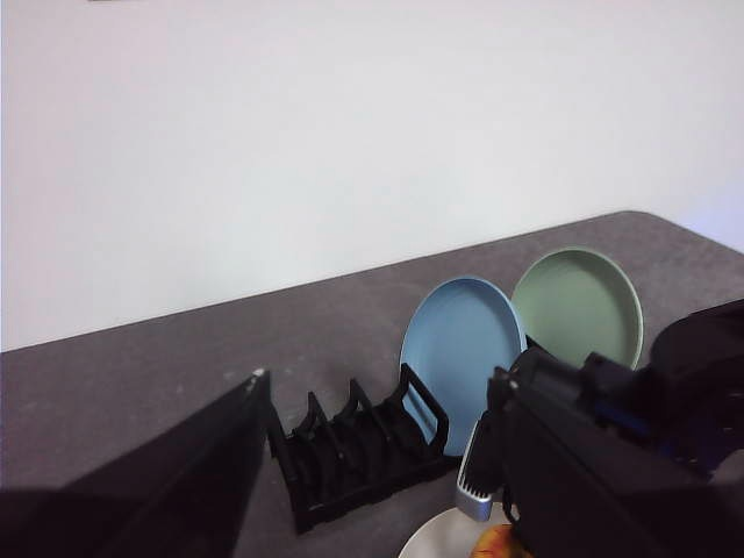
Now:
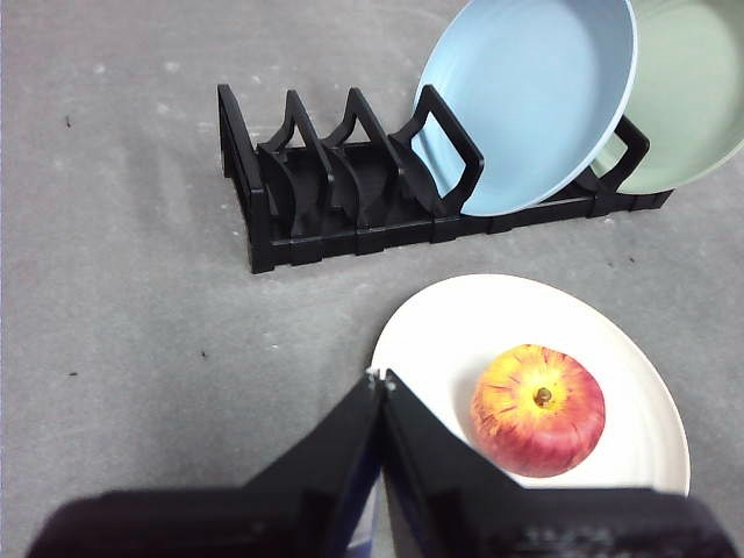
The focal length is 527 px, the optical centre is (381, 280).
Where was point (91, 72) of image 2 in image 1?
[173, 394]
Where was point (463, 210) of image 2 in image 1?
[444, 453]
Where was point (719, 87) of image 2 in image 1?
[609, 326]
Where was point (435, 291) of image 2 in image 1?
[430, 526]
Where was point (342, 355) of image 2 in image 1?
out of view
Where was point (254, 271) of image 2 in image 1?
[298, 533]
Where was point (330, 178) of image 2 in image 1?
[340, 455]
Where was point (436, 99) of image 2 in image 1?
[411, 373]
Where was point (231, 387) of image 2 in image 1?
out of view
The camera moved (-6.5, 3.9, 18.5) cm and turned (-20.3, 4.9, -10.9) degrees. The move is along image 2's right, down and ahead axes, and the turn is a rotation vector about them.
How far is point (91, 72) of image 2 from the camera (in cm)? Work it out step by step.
In image 1: (173, 394)
Lens distortion: small
With the camera's turn undone = (173, 394) rotated by (20.3, -4.9, 10.9) degrees = (118, 159)
Shift in y = 159 - 72 = 87 px
Pixels from centre = 159 - 280 = -121 px
Depth = (focal length * move down - pixels from centre * move ahead) / shift = (527 * 3.9 - (-121) * 18.5) / 87 = (2055.3 - (-2238.5)) / 87 = 4293.8 / 87 = 49.4 cm
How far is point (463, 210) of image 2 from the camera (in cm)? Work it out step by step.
In image 1: (444, 453)
Lens distortion: small
With the camera's turn undone = (444, 453) rotated by (20.3, -4.9, 10.9) degrees = (382, 265)
Shift in x = 382 - 463 = -81 px
Pixels from centre = 382 - 381 = 1 px
Depth = (focal length * move right - pixels from centre * move ahead) / shift = (527 * (-6.5) - 1 * 18.5) / (-81) = (-3425.5 - 18.5) / (-81) = -3444 / (-81) = 42.5 cm
